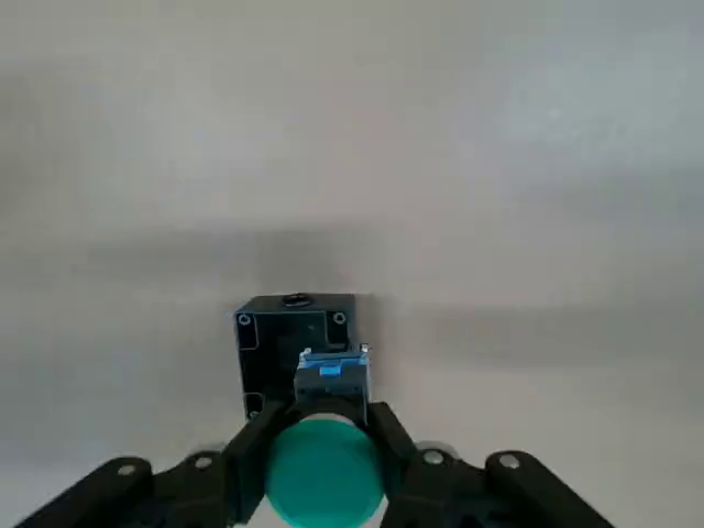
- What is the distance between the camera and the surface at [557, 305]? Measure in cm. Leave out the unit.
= 26
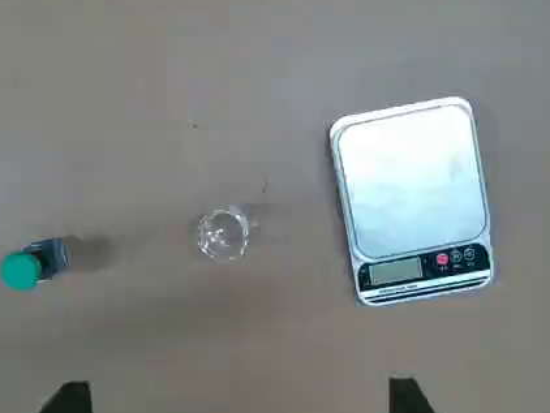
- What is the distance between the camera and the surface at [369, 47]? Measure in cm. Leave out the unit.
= 53
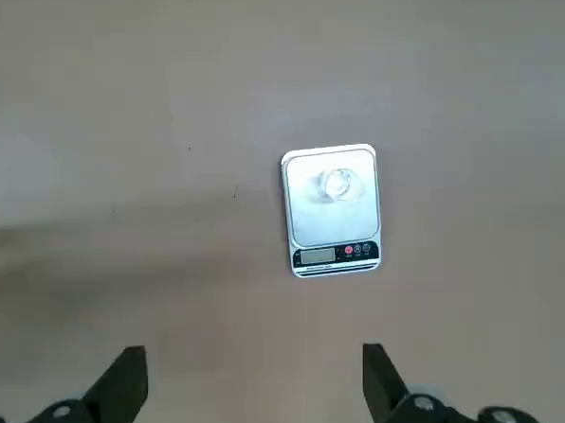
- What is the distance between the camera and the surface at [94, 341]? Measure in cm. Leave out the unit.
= 60
